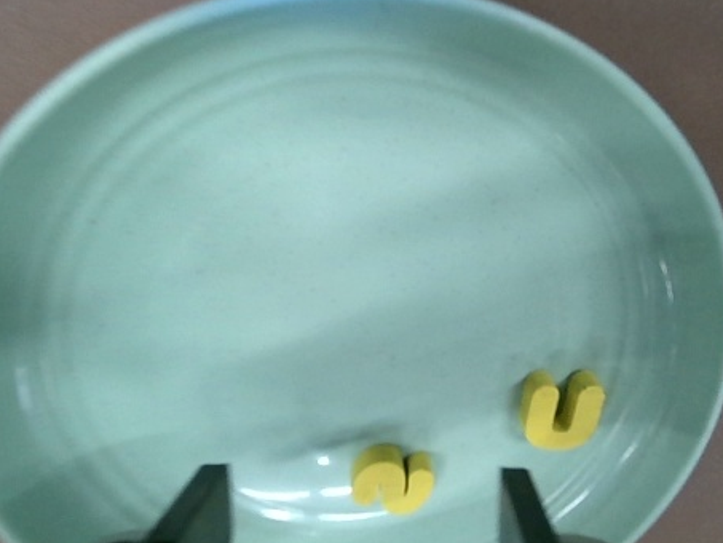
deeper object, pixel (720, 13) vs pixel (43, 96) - pixel (720, 13)
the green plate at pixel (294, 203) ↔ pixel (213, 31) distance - 47 mm
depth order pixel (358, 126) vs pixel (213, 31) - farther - pixel (358, 126)
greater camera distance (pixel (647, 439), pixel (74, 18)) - pixel (647, 439)
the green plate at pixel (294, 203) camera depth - 158 mm
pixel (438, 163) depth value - 155 mm
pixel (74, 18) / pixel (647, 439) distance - 187 mm
